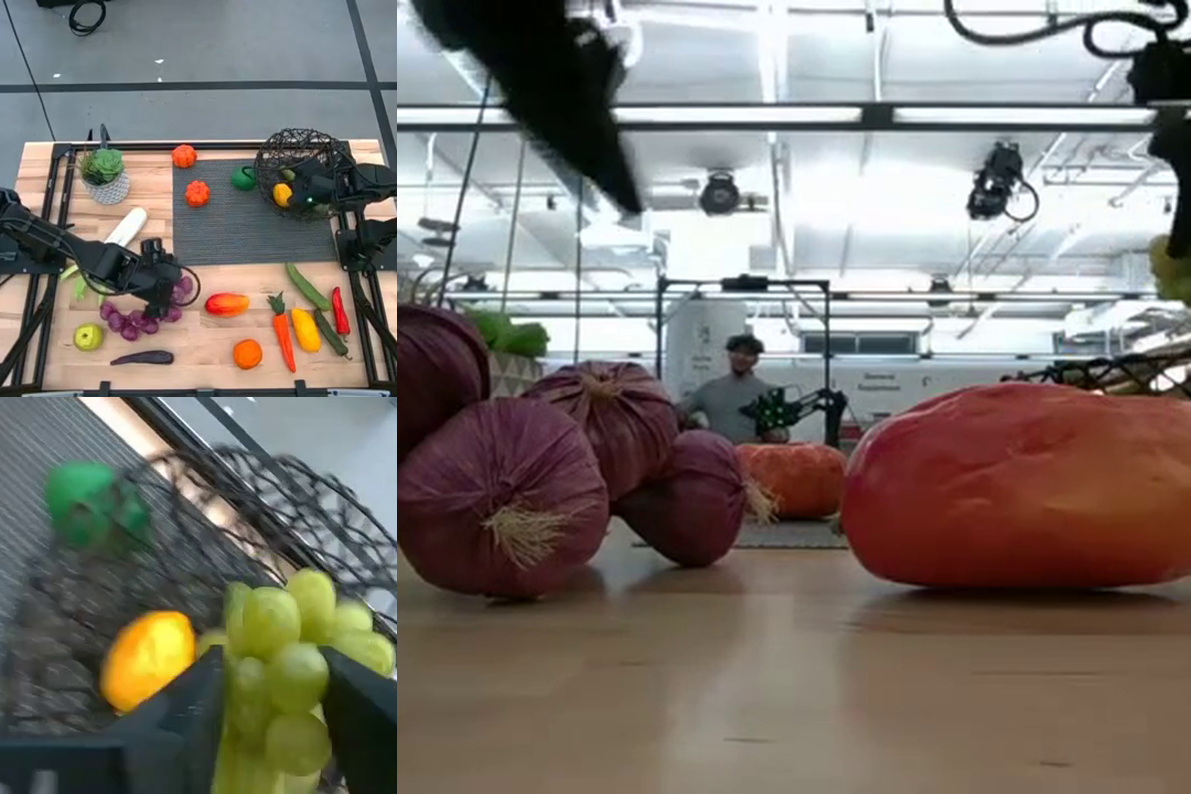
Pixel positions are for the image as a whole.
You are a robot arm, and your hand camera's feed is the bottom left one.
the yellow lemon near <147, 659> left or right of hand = Left.
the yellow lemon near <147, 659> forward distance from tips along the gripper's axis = 111 mm.
